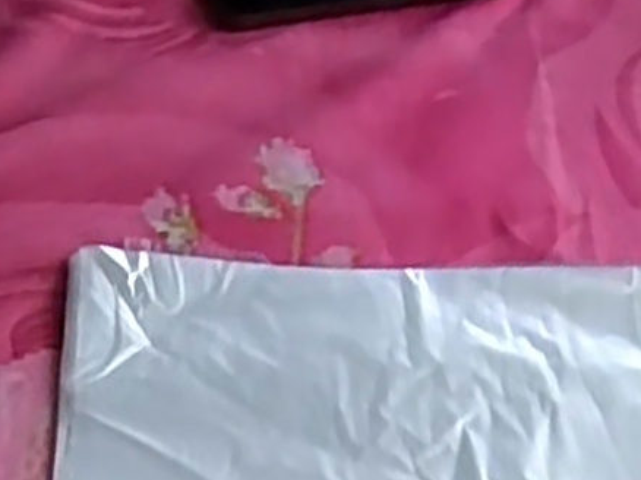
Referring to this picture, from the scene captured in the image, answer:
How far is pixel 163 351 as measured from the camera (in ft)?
1.378

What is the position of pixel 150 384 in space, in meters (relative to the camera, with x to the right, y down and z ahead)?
(-0.064, 0.054, 0.411)

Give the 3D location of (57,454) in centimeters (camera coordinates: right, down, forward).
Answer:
(-9.4, 7.7, 39.0)

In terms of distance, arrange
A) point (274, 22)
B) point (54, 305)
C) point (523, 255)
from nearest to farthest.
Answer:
point (54, 305)
point (523, 255)
point (274, 22)

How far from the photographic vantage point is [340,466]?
1.322 feet

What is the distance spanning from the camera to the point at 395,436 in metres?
0.412

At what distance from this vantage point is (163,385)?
412mm

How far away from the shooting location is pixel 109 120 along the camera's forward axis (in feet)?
1.629

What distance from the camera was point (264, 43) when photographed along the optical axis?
0.541m

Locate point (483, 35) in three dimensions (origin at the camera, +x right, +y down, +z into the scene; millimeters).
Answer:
(83, -104, 571)

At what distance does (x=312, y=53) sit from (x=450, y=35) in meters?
0.074

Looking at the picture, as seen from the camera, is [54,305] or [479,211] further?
[479,211]

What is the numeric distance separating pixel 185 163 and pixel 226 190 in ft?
0.084

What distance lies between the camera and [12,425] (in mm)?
395

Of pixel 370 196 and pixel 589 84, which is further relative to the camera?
pixel 589 84

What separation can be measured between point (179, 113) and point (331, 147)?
0.237 ft

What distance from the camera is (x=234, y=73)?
0.527m

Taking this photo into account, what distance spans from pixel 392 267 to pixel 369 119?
0.284 feet

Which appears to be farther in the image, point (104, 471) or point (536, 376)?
point (536, 376)

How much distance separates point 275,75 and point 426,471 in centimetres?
21.2

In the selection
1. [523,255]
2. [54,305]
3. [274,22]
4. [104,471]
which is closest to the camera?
[104,471]

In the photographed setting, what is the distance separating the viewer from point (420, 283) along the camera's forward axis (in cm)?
45.6

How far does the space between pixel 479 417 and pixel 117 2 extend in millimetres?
277
